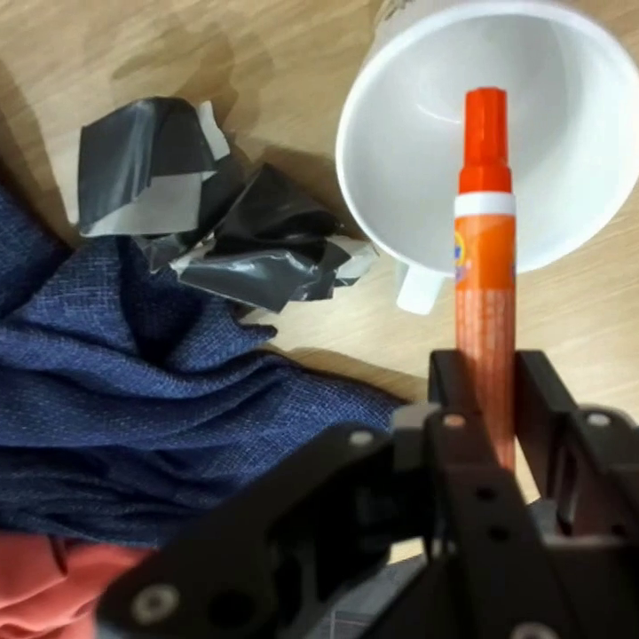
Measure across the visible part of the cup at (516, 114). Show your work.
True size: about 9.0 cm
Edges: (339, 185), (636, 66)
Apparent size = sqrt((636 - 339)^2 + (185 - 66)^2) = 320 px
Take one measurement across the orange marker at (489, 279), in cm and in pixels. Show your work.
True size: about 1.5 cm
Edges: (455, 279), (515, 279)
Apparent size = 515 - 455 = 60 px
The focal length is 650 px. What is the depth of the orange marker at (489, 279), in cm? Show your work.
Distance = focal length * true size / apparent size = 650 * 1.5 / 60 = 16.2 cm
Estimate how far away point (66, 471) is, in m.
0.392
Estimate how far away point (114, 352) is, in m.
0.334
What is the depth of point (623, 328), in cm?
37.5
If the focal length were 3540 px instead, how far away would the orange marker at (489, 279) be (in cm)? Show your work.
Distance = focal length * true size / apparent size = 3540 * 1.5 / 60 = 88.5 cm
